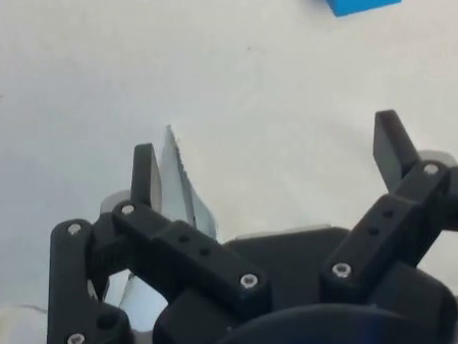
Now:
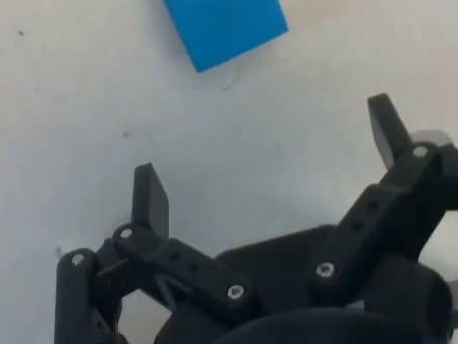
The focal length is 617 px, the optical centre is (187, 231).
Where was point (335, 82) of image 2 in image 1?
[399, 39]
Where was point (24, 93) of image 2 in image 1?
[190, 4]
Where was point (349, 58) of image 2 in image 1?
[413, 24]
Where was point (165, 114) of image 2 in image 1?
[281, 39]
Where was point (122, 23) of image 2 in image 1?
out of view
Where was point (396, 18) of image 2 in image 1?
[450, 3]
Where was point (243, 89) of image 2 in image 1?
[339, 31]
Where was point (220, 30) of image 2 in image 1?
out of view
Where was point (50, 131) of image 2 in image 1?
[196, 36]
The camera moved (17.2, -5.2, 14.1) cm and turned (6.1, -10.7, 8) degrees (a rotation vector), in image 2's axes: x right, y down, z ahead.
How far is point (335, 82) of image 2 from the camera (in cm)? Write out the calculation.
In image 1: (399, 39)
Lens distortion: small
Corrected for the turn = (399, 39) rotated by (-6.1, 10.7, -8) degrees = (502, 59)
Disparity in x = 502 - 335 = 167 px
Pixels from centre = 502 - 187 = 315 px
Depth = (focal length * move right - pixels from centre * move ahead) / disparity = (617 * 17.2 - 315 * 14.1) / 167 = (10612.4 - 4441.5) / 167 = 6170.9 / 167 = 37.0 cm
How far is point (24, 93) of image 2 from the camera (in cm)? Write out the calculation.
In image 1: (190, 4)
Lens distortion: small
Corrected for the turn = (190, 4) rotated by (-6.1, 10.7, -8) degrees = (278, 67)
Disparity in x = 278 - 24 = 254 px
Pixels from centre = 278 - 187 = 91 px
Depth = (focal length * move right - pixels from centre * move ahead) / disparity = (617 * 17.2 - 91 * 14.1) / 254 = (10612.4 - 1283.1) / 254 = 9329.3 / 254 = 36.7 cm
